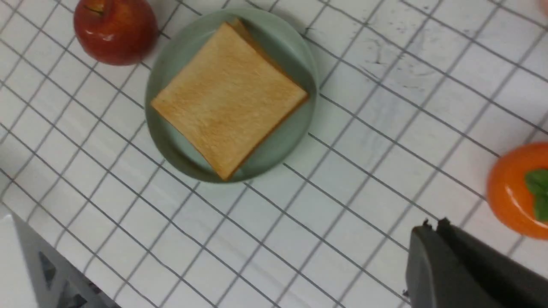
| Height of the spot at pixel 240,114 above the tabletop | 1.3 in |
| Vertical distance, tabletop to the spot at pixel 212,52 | 1.3 in |
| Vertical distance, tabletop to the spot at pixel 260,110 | 1.3 in |
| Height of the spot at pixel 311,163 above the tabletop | 0.0 in |
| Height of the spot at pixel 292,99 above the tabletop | 1.3 in |
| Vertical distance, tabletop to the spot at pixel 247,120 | 1.3 in |
